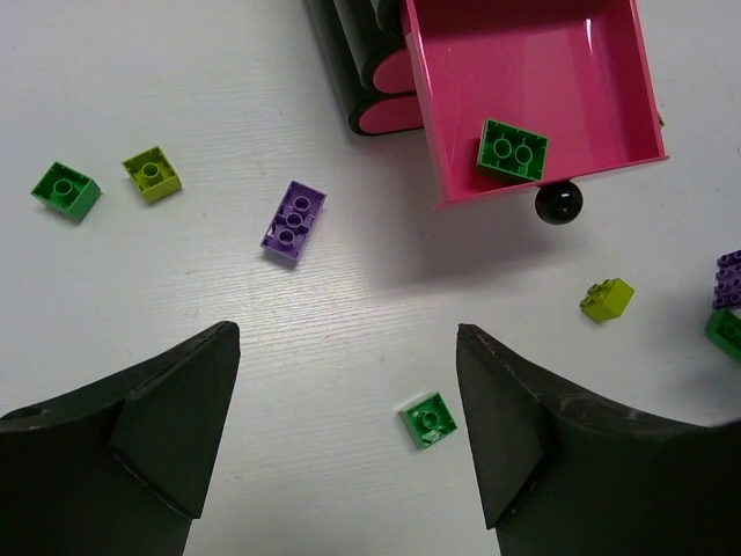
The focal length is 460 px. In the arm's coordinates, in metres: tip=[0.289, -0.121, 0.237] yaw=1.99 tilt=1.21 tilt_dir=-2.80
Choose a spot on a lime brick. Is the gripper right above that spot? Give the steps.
Lime brick: pixel (606, 301)
Spot straight below the gripper: (295, 390)
Error right in the picture: about 0.263 m
Error up in the picture: about 0.080 m
Picture right, in the arm's axes = (cos(yaw), sin(yaw)) = (cos(1.99), sin(1.99)) = (-0.407, 0.913)
Picture up, in the arm's axes = (-sin(yaw), cos(yaw)) = (-0.913, -0.407)
Move = error right * picture right + error up * picture up = 0.263 * (-0.407, 0.913) + 0.080 * (-0.913, -0.407) = (-0.180, 0.208) m
Goal = tip + move = (0.289, -0.121) + (-0.180, 0.208) = (0.109, 0.087) m
Distance to move = sqrt((-0.180)^2 + 0.208^2) = 0.275 m
Lined up (within 0.02 m)? 0.275 >= 0.02, so no
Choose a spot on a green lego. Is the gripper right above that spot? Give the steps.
Green lego: pixel (67, 191)
Spot straight below the gripper: (295, 390)
Error right in the picture: about -0.183 m
Error up in the picture: about 0.140 m
Picture right, in the arm's axes = (cos(yaw), sin(yaw)) = (cos(1.99), sin(1.99)) = (-0.407, 0.913)
Picture up, in the arm's axes = (-sin(yaw), cos(yaw)) = (-0.913, -0.407)
Move = error right * picture right + error up * picture up = -0.183 * (-0.407, 0.913) + 0.140 * (-0.913, -0.407) = (-0.053, -0.224) m
Goal = tip + move = (0.289, -0.121) + (-0.053, -0.224) = (0.236, -0.345) m
Distance to move = sqrt((-0.053)^2 + (-0.224)^2) = 0.230 m
Lined up (within 0.02 m)? 0.230 >= 0.02, so no
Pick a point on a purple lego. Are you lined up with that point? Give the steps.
Purple lego: pixel (294, 219)
Spot straight below the gripper: (295, 390)
Error right in the picture: about -0.010 m
Error up in the picture: about 0.138 m
Picture right, in the arm's axes = (cos(yaw), sin(yaw)) = (cos(1.99), sin(1.99)) = (-0.407, 0.913)
Picture up, in the arm's axes = (-sin(yaw), cos(yaw)) = (-0.913, -0.407)
Move = error right * picture right + error up * picture up = -0.010 * (-0.407, 0.913) + 0.138 * (-0.913, -0.407) = (-0.122, -0.065) m
Goal = tip + move = (0.289, -0.121) + (-0.122, -0.065) = (0.167, -0.186) m
Distance to move = sqrt((-0.122)^2 + (-0.065)^2) = 0.138 m
Lined up (within 0.02 m)? 0.138 >= 0.02, so no
